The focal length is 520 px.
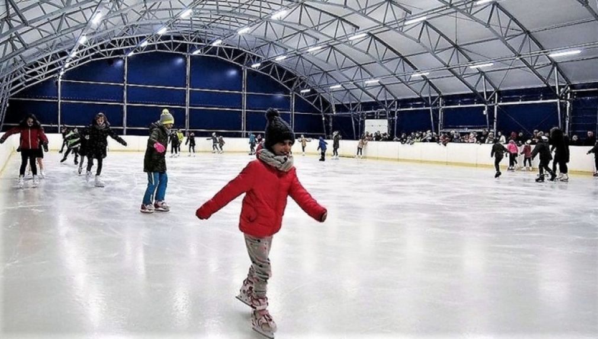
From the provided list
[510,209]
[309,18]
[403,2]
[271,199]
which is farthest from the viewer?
[309,18]

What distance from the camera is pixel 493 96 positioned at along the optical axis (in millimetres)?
27047

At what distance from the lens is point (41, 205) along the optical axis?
291 inches

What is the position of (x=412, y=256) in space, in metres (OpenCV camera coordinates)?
(1.04, 0.79, 4.77)

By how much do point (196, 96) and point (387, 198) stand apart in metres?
26.2

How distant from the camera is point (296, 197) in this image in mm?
2924

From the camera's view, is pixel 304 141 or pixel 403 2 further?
pixel 304 141

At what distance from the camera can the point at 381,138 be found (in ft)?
94.7

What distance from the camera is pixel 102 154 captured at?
9.60 m

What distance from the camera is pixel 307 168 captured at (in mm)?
17891

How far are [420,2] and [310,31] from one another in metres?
7.73

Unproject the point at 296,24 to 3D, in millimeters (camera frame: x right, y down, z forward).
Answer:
(-96, -6722, 24125)

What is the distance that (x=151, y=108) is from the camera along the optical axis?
32469 millimetres

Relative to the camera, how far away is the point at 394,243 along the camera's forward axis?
5.36 m

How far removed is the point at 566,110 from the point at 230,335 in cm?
2419

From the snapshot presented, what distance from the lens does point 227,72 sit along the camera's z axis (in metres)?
34.6

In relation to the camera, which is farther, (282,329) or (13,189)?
(13,189)

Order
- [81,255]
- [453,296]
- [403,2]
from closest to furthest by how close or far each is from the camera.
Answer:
[453,296], [81,255], [403,2]

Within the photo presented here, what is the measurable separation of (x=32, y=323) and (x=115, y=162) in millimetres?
16216

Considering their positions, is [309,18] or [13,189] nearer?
[13,189]

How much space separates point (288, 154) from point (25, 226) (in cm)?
423

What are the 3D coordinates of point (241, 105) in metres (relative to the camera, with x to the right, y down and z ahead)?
(-3.83, -4.31, 34.97)

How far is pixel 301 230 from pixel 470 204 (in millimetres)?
3834
